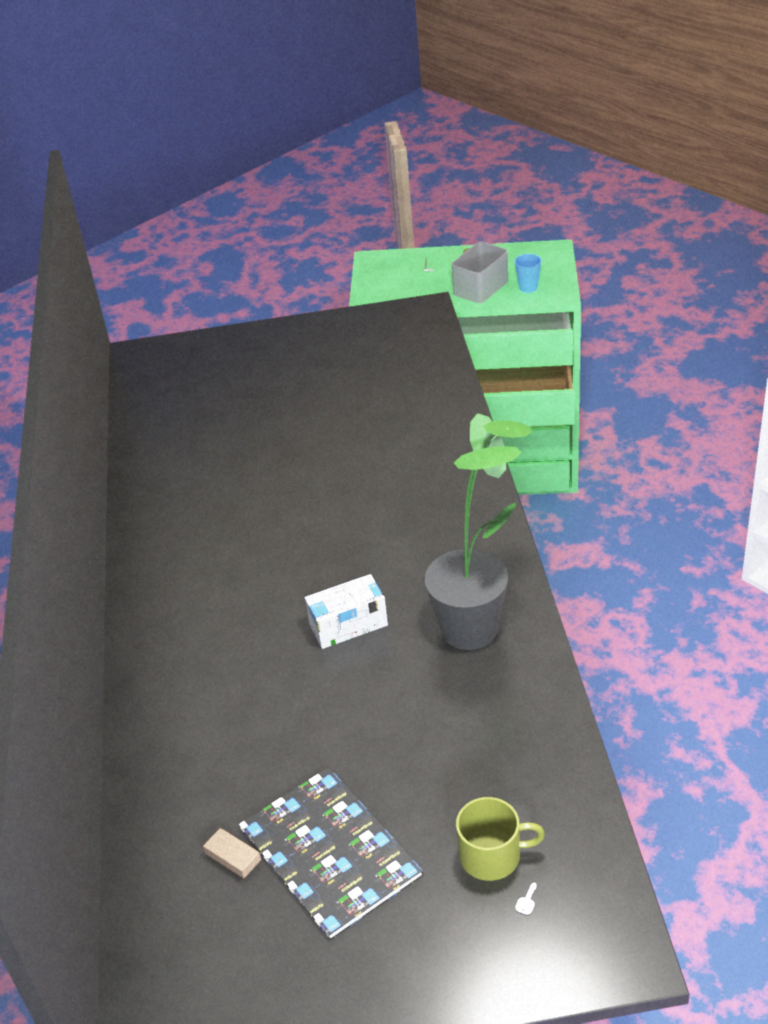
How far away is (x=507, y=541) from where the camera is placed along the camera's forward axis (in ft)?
8.180

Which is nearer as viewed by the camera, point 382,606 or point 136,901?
point 136,901

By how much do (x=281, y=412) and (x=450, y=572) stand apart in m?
0.743

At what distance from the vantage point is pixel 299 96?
5168mm

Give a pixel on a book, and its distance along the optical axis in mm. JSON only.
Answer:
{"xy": [331, 852], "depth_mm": 2004}

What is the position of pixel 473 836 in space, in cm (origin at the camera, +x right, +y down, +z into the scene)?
(13.4, 48.7, 201.2)

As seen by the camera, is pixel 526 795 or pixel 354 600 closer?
pixel 526 795

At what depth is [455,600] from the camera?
2.214m

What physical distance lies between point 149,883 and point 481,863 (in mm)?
499

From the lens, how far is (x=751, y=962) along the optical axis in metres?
2.559

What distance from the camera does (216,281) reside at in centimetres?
457.8

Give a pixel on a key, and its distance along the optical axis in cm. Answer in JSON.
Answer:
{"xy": [526, 902], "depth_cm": 192.3}

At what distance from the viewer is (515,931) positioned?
6.210 ft

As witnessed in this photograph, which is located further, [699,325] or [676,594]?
[699,325]

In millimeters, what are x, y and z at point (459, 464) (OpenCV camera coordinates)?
(116, -73, 2061)

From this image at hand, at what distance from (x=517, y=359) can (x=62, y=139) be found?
6.971 feet

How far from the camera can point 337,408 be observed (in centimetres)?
284.5

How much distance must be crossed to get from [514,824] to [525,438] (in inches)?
65.07

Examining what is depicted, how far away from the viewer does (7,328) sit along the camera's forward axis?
14.656ft
